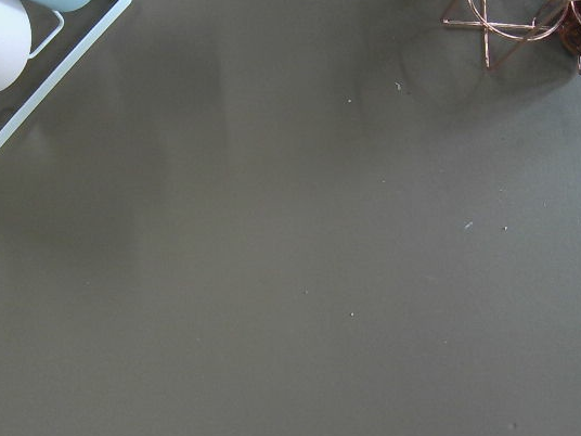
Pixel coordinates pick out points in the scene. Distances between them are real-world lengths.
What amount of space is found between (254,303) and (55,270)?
16.2 cm

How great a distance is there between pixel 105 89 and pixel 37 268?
0.159m

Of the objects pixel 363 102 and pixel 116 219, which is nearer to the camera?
pixel 116 219

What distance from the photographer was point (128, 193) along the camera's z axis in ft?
1.366

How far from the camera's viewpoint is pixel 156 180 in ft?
1.377

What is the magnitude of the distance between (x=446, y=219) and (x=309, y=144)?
0.134 m

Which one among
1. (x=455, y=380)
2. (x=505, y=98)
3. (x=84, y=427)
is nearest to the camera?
(x=84, y=427)

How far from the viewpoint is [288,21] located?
0.449m

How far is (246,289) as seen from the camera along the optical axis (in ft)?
1.359

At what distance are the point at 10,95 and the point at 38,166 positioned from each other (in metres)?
0.065

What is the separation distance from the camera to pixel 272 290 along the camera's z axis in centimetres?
41.6

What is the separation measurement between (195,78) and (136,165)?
9.1 centimetres

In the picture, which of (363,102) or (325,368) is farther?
(363,102)

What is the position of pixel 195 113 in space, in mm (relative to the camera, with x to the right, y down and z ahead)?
(-81, -89, 430)

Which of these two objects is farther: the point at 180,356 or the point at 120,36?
the point at 120,36

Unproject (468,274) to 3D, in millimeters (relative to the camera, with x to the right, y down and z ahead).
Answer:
(152, 48, 432)

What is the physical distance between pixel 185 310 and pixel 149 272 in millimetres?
43

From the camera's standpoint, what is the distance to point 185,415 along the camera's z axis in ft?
1.301

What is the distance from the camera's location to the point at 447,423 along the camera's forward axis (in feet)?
1.356

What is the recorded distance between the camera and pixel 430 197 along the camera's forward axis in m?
0.438

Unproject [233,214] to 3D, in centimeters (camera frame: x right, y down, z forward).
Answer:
(-4.8, -0.3, 42.1)

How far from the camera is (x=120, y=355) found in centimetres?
39.9

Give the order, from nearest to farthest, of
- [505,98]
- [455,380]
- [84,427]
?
[84,427] → [455,380] → [505,98]
